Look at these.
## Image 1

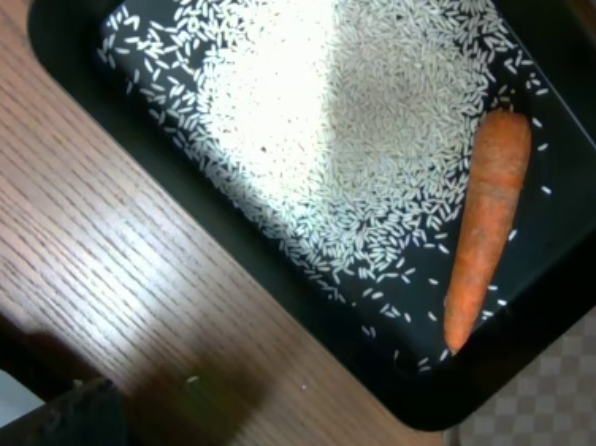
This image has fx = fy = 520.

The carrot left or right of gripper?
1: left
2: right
2: right
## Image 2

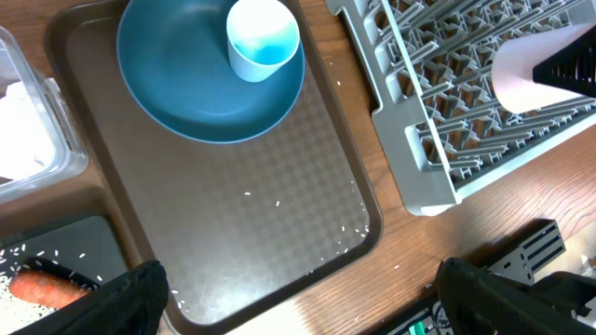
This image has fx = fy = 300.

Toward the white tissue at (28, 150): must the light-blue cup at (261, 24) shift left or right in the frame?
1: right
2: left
2: left
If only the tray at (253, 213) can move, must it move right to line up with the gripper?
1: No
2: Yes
2: Yes
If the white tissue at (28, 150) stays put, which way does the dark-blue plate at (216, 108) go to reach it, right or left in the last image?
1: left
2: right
1: left
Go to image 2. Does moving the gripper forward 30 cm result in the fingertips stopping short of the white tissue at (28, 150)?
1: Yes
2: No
2: No
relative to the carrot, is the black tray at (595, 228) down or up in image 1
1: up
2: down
2: down
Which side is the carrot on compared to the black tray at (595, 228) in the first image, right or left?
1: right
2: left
2: left
